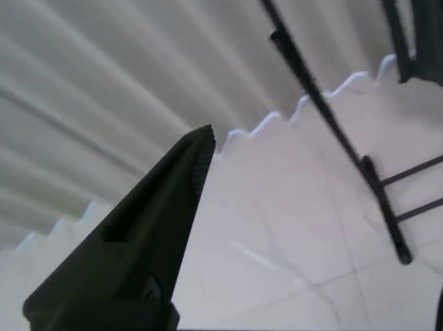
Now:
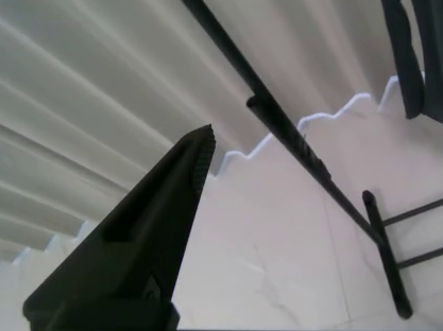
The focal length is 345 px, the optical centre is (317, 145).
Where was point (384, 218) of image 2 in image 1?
[382, 178]
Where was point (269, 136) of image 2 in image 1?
[271, 115]
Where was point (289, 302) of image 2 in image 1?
[296, 260]
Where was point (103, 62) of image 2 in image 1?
[117, 36]
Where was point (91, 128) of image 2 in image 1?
[103, 102]
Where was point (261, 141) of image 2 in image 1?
[263, 120]
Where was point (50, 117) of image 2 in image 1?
[64, 90]
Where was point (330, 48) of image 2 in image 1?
[329, 26]
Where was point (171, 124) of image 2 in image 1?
[178, 100]
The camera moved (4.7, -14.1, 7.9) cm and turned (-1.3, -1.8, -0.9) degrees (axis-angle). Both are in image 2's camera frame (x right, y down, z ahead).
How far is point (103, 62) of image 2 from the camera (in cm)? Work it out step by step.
Same point in image 1: (117, 36)
Lens distortion: small
Without the rotation = (117, 36) rotated by (1.3, 1.8, 0.9) degrees = (132, 26)
Parallax in y = 26 - 62 = -36 px
Pixels from centre = 26 - 145 = -119 px
Depth = (focal length · move down - pixels from centre · move ahead) / parallax = (345 · (-14.1) - (-119) · 7.9) / (-36) = (-4864.5 - (-940.1)) / (-36) = -3924.4 / (-36) = 109.0 cm
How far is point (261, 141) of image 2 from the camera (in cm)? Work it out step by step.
Same point in image 1: (263, 120)
Lens distortion: small
Without the rotation = (263, 120) rotated by (1.3, 1.8, 0.9) degrees = (274, 111)
Parallax in y = 111 - 141 = -30 px
Pixels from centre = 111 - 145 = -34 px
Depth = (focal length · move down - pixels from centre · move ahead) / parallax = (345 · (-14.1) - (-34) · 7.9) / (-30) = (-4864.5 - (-268.6)) / (-30) = -4595.9 / (-30) = 153.2 cm
